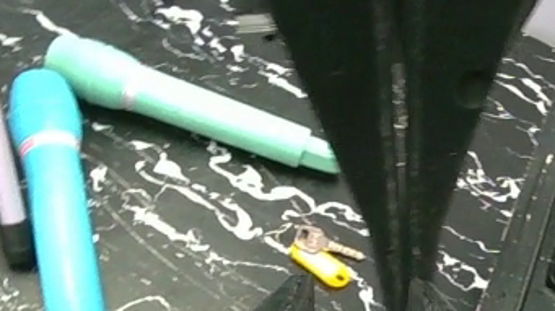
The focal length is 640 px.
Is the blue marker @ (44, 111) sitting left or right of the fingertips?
left
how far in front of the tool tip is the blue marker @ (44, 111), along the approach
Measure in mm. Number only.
242
